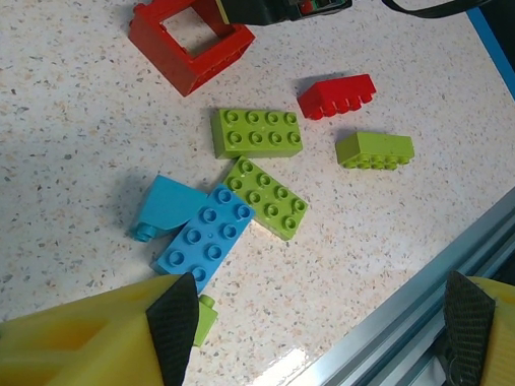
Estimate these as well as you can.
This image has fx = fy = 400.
Operator: Is the pixel column number of the light blue lego @ [171, 203] lower than that of the image's centre column?
Robot: yes
Operator: To swap the places of the light blue lego @ [171, 203] and the lime green lego @ [279, 208], which way in the image must the lime green lego @ [279, 208] move, right or left?
Robot: left
